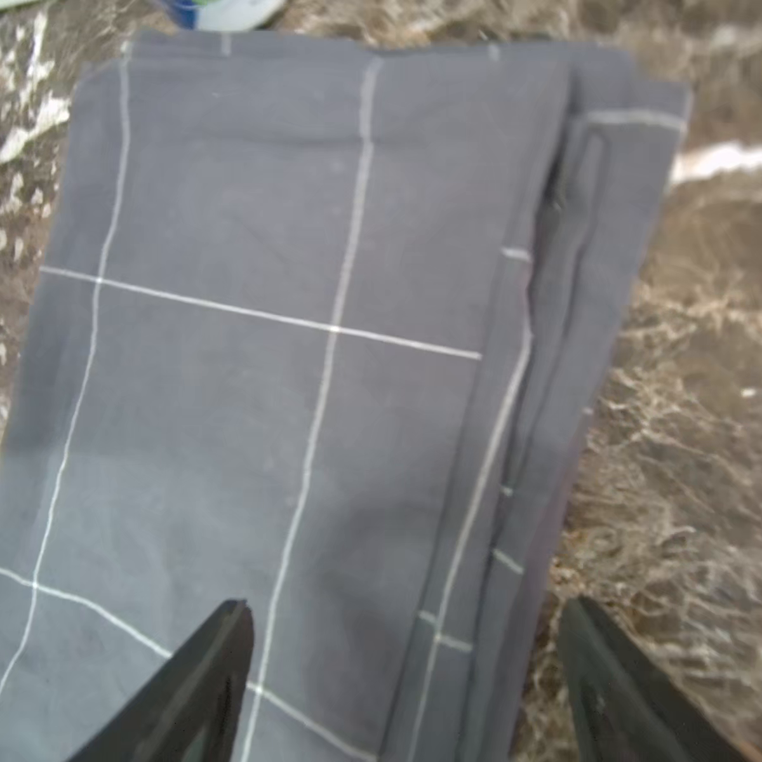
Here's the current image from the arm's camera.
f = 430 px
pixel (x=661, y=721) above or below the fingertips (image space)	Below
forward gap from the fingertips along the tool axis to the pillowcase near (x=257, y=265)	7 cm
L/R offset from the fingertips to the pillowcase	Left: 4 cm
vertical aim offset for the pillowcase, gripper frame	Up: 6 cm
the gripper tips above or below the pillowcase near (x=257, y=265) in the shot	Below
